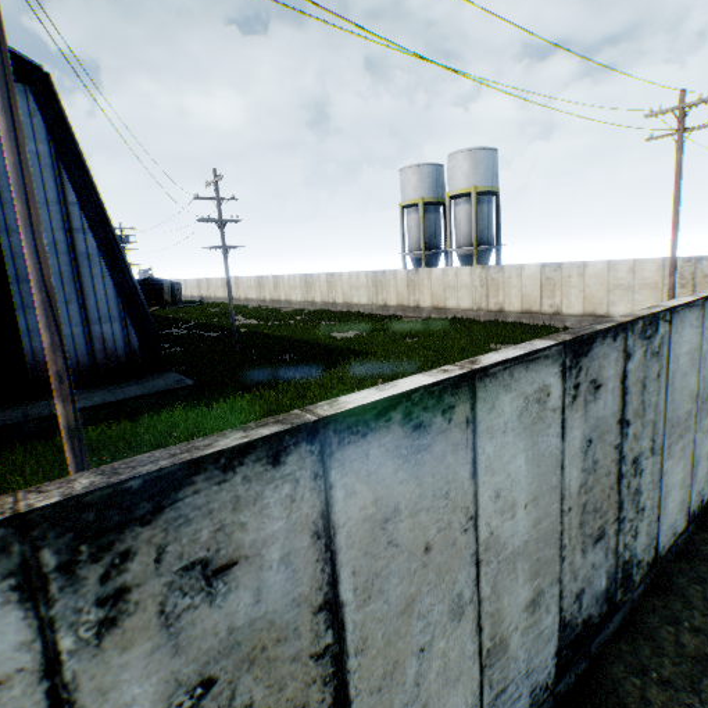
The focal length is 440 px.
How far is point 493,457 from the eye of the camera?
326 cm

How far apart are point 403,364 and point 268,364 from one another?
5.92 metres

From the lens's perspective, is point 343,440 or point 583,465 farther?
point 583,465

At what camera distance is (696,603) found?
5.67 meters

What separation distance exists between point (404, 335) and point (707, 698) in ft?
70.0

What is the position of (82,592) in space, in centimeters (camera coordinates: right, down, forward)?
(-101, 89, 170)

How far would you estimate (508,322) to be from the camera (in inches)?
1069

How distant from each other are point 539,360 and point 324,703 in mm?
2686

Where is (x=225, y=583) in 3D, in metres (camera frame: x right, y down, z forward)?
(-0.58, 1.05, 2.06)

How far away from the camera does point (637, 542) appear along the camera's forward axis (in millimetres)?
5323

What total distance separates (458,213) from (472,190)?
2.21 meters

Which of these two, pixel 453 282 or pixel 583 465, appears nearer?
pixel 583 465

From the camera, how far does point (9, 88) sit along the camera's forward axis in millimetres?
4677

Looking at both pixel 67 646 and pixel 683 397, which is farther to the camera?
pixel 683 397

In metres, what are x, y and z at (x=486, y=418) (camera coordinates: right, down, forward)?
(0.95, 0.46, 3.15)

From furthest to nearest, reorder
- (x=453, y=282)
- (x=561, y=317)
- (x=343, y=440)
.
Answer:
(x=453, y=282) > (x=561, y=317) > (x=343, y=440)

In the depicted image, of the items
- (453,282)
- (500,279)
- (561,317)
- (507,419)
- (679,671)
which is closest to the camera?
(507,419)

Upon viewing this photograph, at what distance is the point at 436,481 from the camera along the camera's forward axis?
2889mm

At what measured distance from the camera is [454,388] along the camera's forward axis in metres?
2.89

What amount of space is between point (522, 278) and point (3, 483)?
25.3m

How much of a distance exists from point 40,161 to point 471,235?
29306 mm

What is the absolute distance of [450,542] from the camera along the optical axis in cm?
306

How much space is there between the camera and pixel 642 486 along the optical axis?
520 cm
